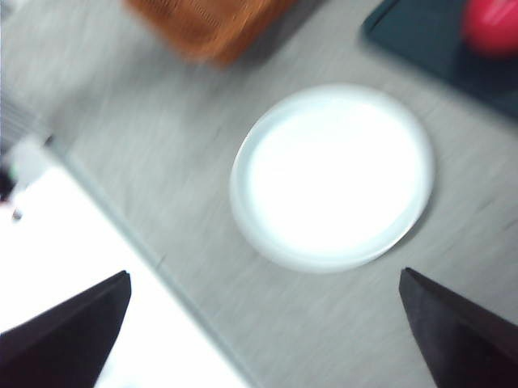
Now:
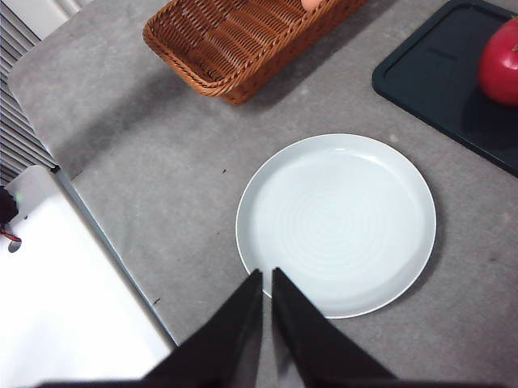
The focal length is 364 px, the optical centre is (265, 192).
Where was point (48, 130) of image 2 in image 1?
[38, 98]
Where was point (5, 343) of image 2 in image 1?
[17, 308]
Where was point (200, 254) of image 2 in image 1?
[200, 214]
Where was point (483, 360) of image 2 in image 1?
[473, 299]
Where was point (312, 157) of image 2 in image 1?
[306, 113]
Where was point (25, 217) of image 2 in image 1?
[26, 185]
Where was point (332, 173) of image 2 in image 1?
[326, 128]
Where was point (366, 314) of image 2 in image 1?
[362, 263]
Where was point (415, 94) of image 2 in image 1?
[409, 42]
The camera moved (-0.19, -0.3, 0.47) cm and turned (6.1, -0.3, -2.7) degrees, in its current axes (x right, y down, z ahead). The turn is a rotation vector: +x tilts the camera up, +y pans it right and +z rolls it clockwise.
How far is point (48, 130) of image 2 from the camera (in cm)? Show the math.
Same point in image 1: (38, 98)
Lens distortion: small
Without the rotation = (38, 98) rotated by (-6.1, 0.3, 2.7) degrees = (49, 128)
Shift in y = 128 - 130 = -2 px, too small to triangulate
Estimated depth: about 54.3 cm
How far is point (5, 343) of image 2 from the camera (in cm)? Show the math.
Same point in image 1: (17, 308)
Lens distortion: small
Without the rotation = (17, 308) rotated by (-6.1, 0.3, 2.7) degrees = (4, 339)
Shift in y = 339 - 343 = -4 px, too small to triangulate
Estimated depth: about 40.2 cm
